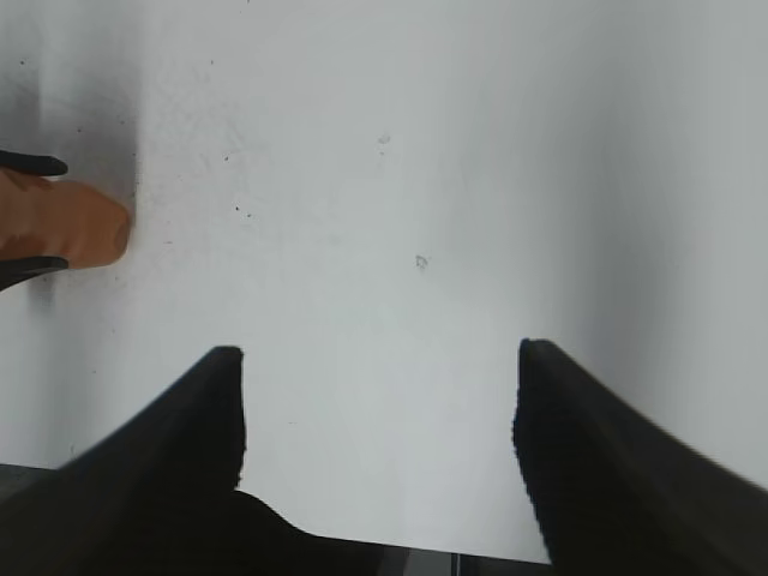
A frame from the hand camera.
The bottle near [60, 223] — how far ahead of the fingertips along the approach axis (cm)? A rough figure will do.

24 centimetres.

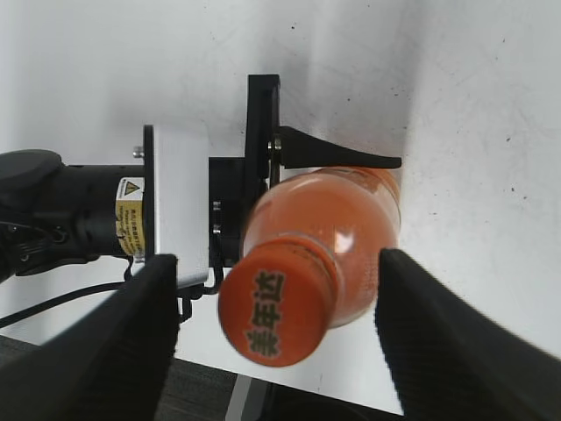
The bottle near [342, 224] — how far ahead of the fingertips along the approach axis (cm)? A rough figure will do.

3 centimetres.

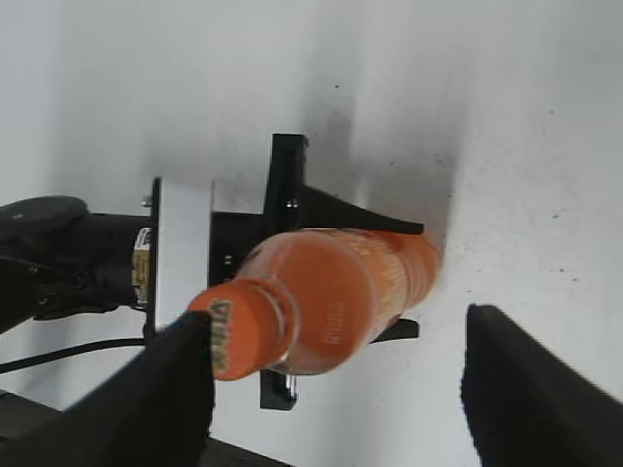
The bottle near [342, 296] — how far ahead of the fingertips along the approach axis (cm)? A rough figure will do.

8 centimetres.

